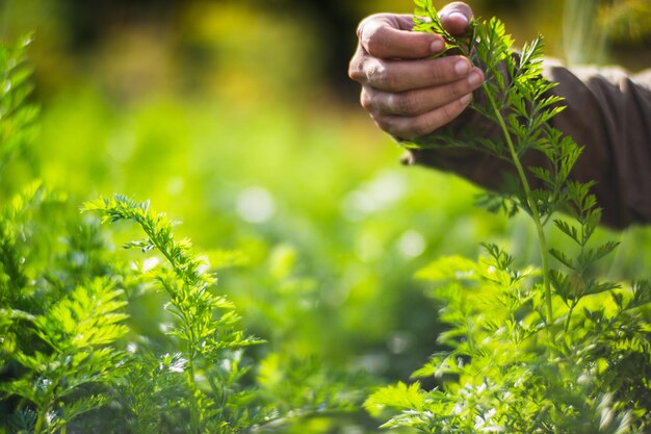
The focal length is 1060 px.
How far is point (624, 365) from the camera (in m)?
0.59
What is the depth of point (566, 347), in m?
0.58
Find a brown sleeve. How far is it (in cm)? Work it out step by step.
Pixel: (592, 128)
Edge pixels: (409, 153), (650, 138)
Span in pixels = √((650 − 409)² + (153 − 138)²) = 241 px
Physical span ≈ 16.9 cm
Depth = focal length × physical span ÷ span in pixels = 1060 × 16.9 ÷ 241 = 74.3 cm
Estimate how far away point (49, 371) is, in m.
0.57
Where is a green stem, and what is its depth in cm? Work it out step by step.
Pixel: (529, 204)
Edge pixels: (484, 83), (552, 321)
Span in pixels = √((552 − 484)² + (321 − 83)²) = 248 px
Physical span ≈ 13.8 cm
Depth = focal length × physical span ÷ span in pixels = 1060 × 13.8 ÷ 248 = 59.0 cm
